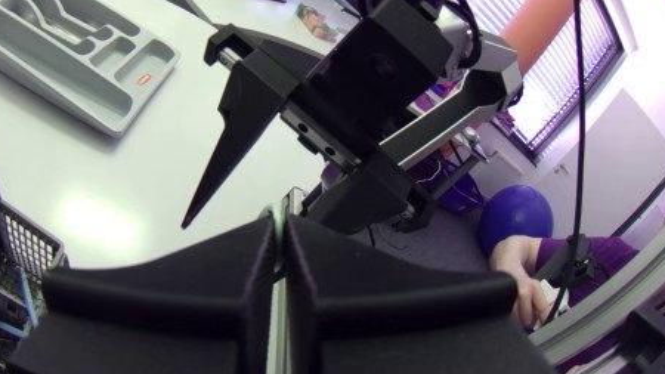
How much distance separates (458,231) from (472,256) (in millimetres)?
254

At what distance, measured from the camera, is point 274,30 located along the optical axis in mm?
1062

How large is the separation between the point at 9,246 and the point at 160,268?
0.293 metres

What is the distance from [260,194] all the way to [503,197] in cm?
278.7

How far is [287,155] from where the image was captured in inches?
25.22

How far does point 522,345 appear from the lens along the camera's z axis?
0.039 m

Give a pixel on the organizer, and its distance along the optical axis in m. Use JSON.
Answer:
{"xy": [73, 33], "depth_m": 0.433}

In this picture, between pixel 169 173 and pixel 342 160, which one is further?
pixel 169 173

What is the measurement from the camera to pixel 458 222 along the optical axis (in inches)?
112.46

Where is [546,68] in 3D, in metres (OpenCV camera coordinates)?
(2.148, -1.024, 2.656)

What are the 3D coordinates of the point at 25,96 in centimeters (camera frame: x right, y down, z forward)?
(-43.2, -11.1, 31.4)

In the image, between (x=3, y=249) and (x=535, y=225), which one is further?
(x=535, y=225)

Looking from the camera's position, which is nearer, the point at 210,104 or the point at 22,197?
the point at 22,197

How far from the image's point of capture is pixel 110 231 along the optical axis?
0.323 m

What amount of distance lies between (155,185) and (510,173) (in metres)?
3.448

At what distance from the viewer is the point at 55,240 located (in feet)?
0.590

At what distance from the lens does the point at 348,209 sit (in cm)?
16.5

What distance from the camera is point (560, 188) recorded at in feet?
9.363
